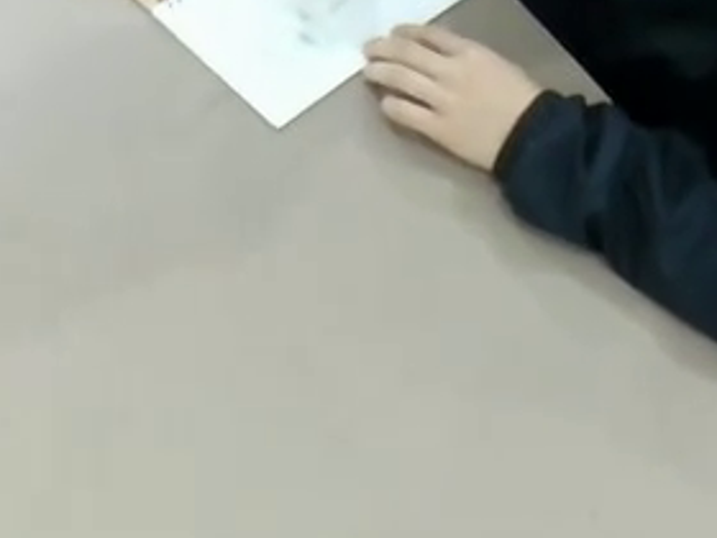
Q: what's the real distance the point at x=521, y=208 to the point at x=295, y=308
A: 0.160 m
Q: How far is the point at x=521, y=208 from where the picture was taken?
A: 0.603 m
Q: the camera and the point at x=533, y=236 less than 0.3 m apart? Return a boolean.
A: False
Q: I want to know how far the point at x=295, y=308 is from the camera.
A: 0.582 m
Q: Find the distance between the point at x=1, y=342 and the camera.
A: 0.559 m
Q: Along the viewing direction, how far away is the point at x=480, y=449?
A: 0.552 m
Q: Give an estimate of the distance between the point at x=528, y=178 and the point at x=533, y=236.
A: 0.047 m
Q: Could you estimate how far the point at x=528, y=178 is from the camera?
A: 0.588 m
